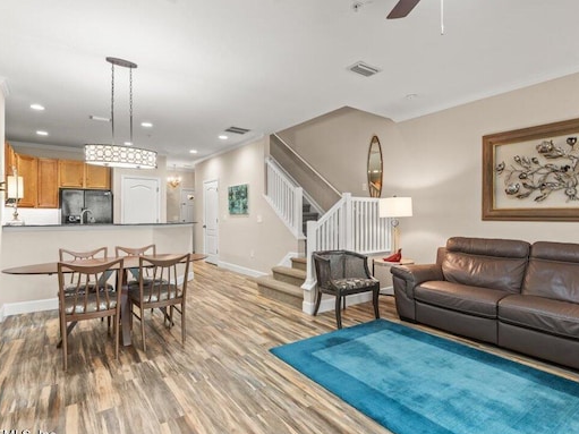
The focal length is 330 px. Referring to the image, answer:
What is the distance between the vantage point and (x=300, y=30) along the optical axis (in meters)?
2.74

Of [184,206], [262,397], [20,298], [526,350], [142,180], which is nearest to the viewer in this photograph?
[262,397]

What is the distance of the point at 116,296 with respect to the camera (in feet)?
10.5

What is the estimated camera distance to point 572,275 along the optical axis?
10.3 ft

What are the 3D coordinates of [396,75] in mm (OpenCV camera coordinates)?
(1176, -1564, 3632)

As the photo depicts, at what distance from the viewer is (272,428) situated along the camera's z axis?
6.76 ft

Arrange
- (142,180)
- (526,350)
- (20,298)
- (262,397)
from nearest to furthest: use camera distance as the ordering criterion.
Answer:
1. (262,397)
2. (526,350)
3. (20,298)
4. (142,180)

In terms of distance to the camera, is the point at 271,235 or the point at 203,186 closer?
the point at 271,235

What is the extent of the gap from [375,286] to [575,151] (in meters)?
2.54

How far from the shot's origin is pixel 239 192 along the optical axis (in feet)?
23.7

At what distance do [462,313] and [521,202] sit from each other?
1.58 metres

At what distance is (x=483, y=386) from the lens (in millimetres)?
2476

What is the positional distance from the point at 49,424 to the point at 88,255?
7.53ft

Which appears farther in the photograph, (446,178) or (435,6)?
(446,178)

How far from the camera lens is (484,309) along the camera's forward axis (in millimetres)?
3181

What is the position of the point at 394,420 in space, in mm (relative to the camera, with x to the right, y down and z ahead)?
(665, 1284, 2091)

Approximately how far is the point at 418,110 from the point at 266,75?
2.45 m

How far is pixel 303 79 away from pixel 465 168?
8.02ft

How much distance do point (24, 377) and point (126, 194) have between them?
549 centimetres

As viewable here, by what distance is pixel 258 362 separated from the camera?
9.71ft

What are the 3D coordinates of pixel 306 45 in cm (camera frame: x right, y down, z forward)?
(16, -155, 299)

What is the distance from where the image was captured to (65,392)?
2.46 metres

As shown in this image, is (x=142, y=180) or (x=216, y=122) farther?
(x=142, y=180)
